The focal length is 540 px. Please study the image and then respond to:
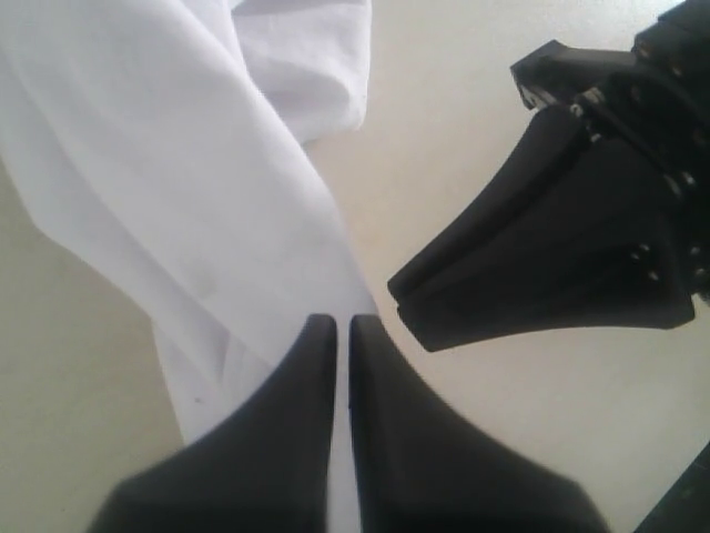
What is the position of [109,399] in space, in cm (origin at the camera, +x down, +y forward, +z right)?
(5.9, 20.7, -9.2)

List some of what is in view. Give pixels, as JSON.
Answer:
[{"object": "shirt", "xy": [168, 167]}]

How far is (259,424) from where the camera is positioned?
80mm

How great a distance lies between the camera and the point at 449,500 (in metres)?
0.060

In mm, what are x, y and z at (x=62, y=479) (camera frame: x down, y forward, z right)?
(86, 200, -105)

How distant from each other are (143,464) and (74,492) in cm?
2.4

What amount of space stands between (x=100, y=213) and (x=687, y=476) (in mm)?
384

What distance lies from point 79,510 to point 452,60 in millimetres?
255

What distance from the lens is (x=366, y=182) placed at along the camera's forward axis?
25.6 centimetres

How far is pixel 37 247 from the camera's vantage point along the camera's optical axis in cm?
19.9

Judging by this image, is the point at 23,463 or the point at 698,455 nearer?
the point at 23,463

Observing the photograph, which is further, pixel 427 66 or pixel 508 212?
pixel 427 66

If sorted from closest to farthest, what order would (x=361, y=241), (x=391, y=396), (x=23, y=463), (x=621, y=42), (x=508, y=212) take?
(x=391, y=396), (x=508, y=212), (x=23, y=463), (x=361, y=241), (x=621, y=42)

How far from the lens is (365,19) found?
24.1cm

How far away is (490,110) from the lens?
0.289 metres

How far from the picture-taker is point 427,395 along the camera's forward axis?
91 millimetres

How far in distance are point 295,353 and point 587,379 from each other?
0.852 feet

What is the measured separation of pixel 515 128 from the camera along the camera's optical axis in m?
0.295
